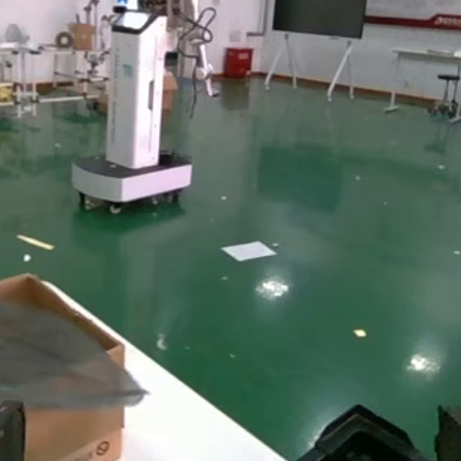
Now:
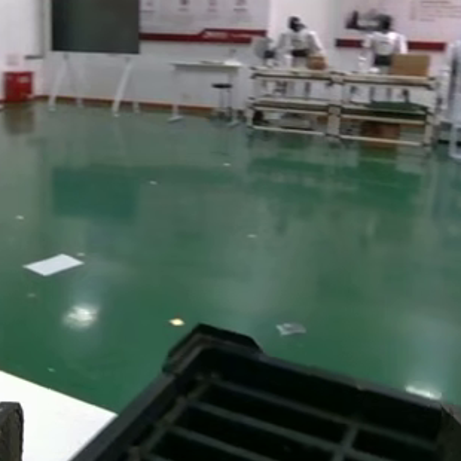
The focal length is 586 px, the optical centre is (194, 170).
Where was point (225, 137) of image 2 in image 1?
[444, 134]
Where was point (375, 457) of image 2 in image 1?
out of view
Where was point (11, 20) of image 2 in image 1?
out of view
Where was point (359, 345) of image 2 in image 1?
out of view
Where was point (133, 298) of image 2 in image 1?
[320, 298]
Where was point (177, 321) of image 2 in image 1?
[361, 333]
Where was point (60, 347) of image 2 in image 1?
[244, 334]
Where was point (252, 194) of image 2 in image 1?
out of view
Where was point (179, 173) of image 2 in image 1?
[387, 170]
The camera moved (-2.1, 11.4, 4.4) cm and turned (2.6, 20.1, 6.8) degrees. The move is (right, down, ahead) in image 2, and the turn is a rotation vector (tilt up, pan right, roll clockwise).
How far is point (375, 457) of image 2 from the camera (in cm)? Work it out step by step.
Same point in image 1: out of view, so can't triangulate
Depth ≈ 46.0 cm
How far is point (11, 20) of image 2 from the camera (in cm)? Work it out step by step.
Same point in image 1: out of view, so can't triangulate
Depth ≈ 845.7 cm
